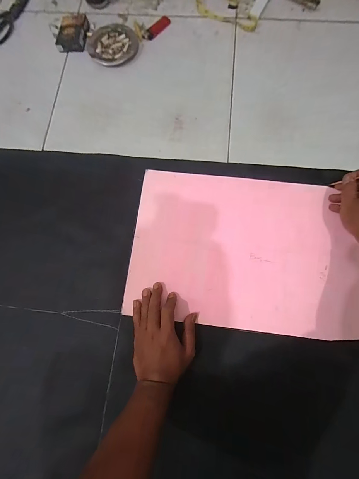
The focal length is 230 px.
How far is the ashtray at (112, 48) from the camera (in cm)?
54.9
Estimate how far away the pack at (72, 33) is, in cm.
55.3
